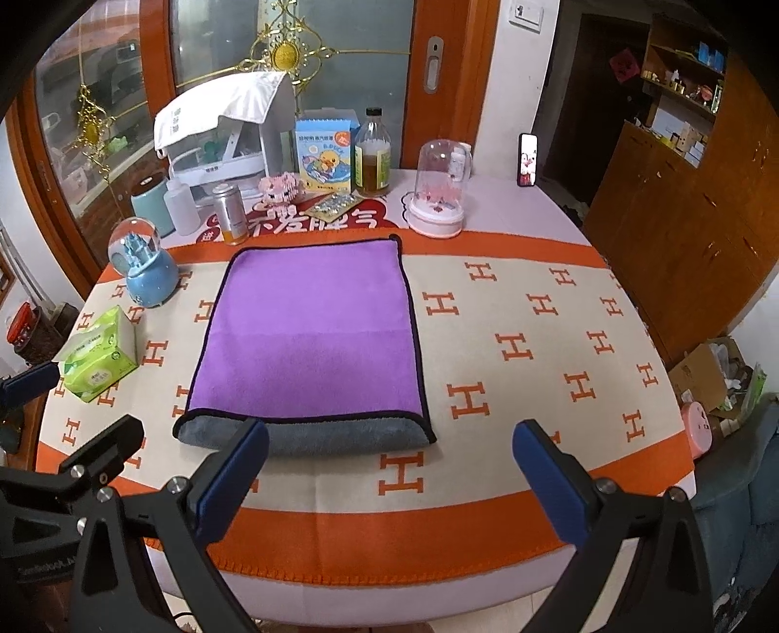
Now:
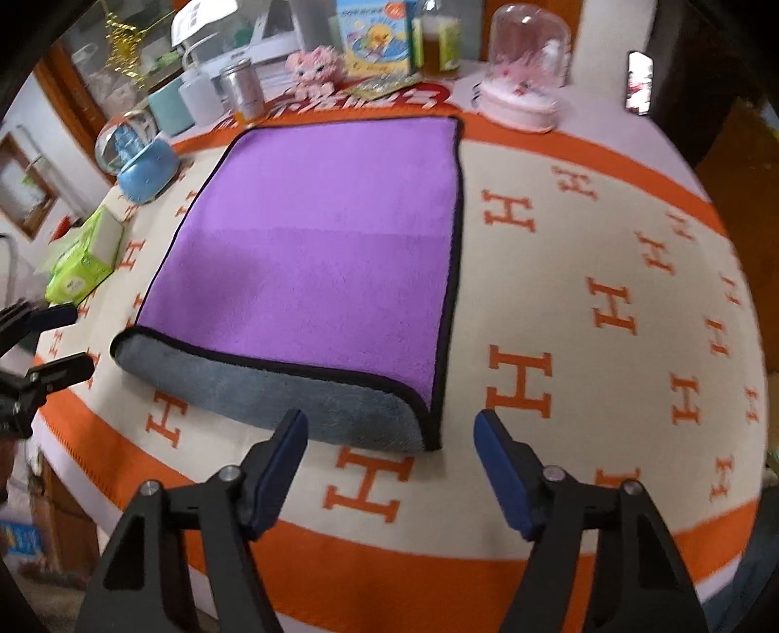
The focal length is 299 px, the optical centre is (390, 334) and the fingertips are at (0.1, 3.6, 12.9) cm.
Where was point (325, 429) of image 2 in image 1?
[372, 446]
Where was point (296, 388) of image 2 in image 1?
[349, 427]
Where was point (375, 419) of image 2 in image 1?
[399, 433]
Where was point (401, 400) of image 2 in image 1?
[410, 420]
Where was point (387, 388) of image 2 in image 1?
[400, 415]
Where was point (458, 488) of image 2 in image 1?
[452, 462]
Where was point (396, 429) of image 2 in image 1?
[411, 436]
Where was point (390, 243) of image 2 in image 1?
[375, 337]
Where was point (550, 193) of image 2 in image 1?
[465, 284]
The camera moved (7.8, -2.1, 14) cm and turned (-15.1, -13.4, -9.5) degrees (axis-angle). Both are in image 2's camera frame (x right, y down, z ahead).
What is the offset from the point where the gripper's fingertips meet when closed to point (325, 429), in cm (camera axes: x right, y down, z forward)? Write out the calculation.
Same point in image 1: (372, 446)
Lens distortion: small
Corrected for the turn = (372, 446) rotated by (15.1, 13.4, 9.5) degrees = (430, 364)
Shift in x = 430 - 325 = 105 px
Pixels from centre = 430 - 390 = 40 px
Depth = (focal length × move right - pixels from centre × move ahead) / shift = (299 × 7.8 - 40 × 14) / 105 = (2332.2 - 560) / 105 = 1772.2 / 105 = 16.9 cm
Right of the camera ≈ -3.9 cm
Down from the camera ≈ 5.6 cm
From the fingertips = (right, down, depth) - fingertips = (-3.9, 5.6, 16.9) - (0.1, 3.6, 12.9) = (-4.0, 2.0, 4.0) cm
Between the fingers? no
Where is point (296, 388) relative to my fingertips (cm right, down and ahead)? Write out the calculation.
Same point in image 1: (349, 427)
Lens distortion: small
Corrected for the turn = (349, 427) rotated by (15.1, 13.4, 9.5) degrees = (412, 343)
Shift in x = 412 - 296 = 116 px
Pixels from centre = 412 - 390 = 22 px
Depth = (focal length × move right - pixels from centre × move ahead) / shift = (299 × 7.8 - 22 × 14) / 116 = (2332.2 - 308) / 116 = 2024.2 / 116 = 17.4 cm
Right of the camera ≈ -5.7 cm
Down from the camera ≈ 3.3 cm
From the fingertips = (right, down, depth) - fingertips = (-5.7, 3.3, 17.4) - (0.1, 3.6, 12.9) = (-5.8, -0.3, 4.5) cm
Between the fingers? no
